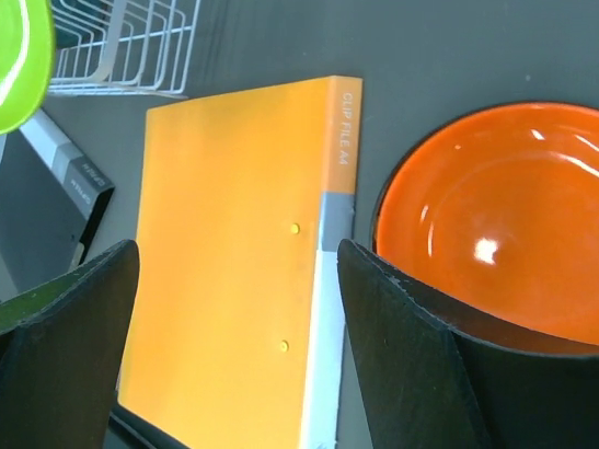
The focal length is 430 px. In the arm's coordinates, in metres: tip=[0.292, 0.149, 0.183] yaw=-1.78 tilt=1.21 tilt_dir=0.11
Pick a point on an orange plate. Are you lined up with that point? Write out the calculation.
Orange plate: pixel (487, 218)
Where the gripper would land if lowered straight down: (404, 266)
Gap right in the image ≈ 0.052 m
Gap up in the image ≈ 0.024 m
Image right, in the arm's axes = (cos(yaw), sin(yaw)) = (cos(-1.78), sin(-1.78)) = (-0.208, -0.978)
Image up, in the arm's axes = (-sin(yaw), cos(yaw)) = (0.978, -0.208)
Move = gap right × image right + gap up × image up = 0.052 × (-0.208, -0.978) + 0.024 × (0.978, -0.208) = (0.013, -0.056) m
Target = tip + move = (0.292, 0.149) + (0.013, -0.056) = (0.305, 0.093) m
Length of the move = √(0.013² + (-0.056)²) = 0.057 m
Lined up (within 0.02 m)? 0.057 ≥ 0.02, so no
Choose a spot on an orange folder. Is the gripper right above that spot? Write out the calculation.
Orange folder: pixel (232, 360)
Where the gripper would land if lowered straight down: (404, 266)
Gap right in the image ≈ -0.145 m
Gap up in the image ≈ -0.073 m
Image right, in the arm's axes = (cos(yaw), sin(yaw)) = (cos(-1.78), sin(-1.78)) = (-0.208, -0.978)
Image up, in the arm's axes = (-sin(yaw), cos(yaw)) = (0.978, -0.208)
Move = gap right × image right + gap up × image up = -0.145 × (-0.208, -0.978) + (-0.073) × (0.978, -0.208) = (-0.041, 0.157) m
Target = tip + move = (0.292, 0.149) + (-0.041, 0.157) = (0.251, 0.306) m
Length of the move = √((-0.041)² + 0.157²) = 0.162 m
Lined up (within 0.02 m)? 0.162 ≥ 0.02, so no
